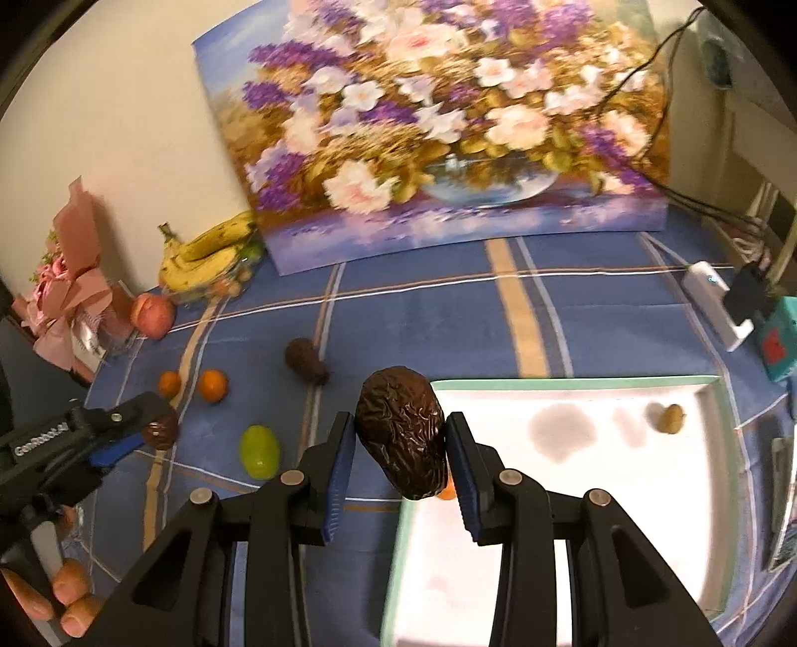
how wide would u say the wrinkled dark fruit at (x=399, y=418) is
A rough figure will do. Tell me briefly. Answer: Approximately 32mm.
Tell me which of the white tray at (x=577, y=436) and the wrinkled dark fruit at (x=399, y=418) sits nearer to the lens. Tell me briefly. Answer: The wrinkled dark fruit.
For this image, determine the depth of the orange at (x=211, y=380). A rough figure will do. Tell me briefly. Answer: It's roughly 302mm from the lens.
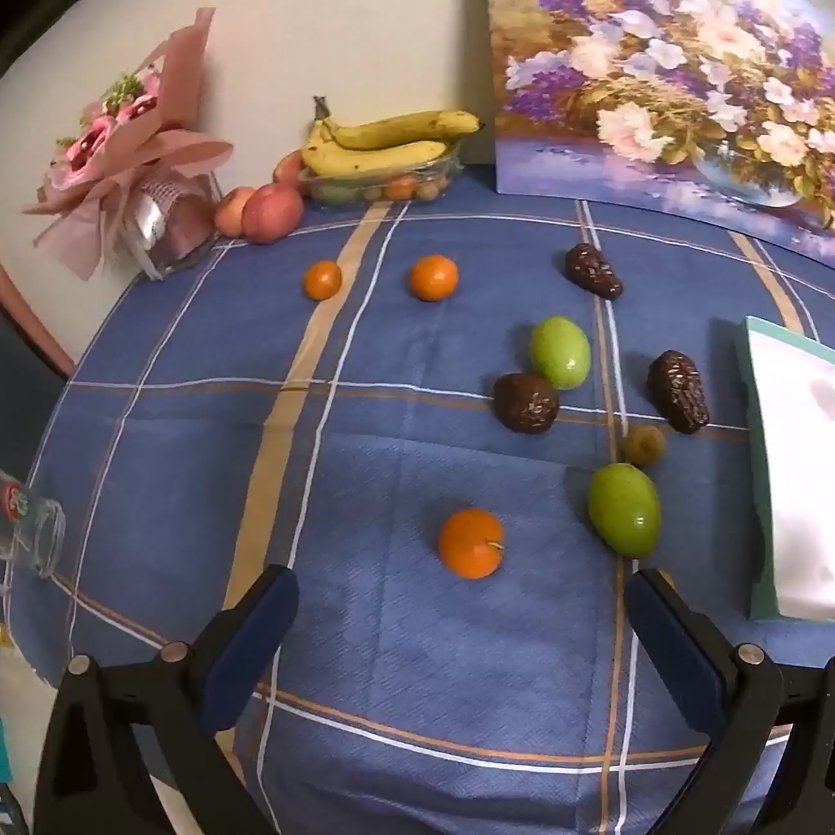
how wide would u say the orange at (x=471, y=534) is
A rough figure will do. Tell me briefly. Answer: Approximately 31mm.
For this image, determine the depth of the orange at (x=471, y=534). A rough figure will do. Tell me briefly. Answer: It's roughly 187mm from the lens.
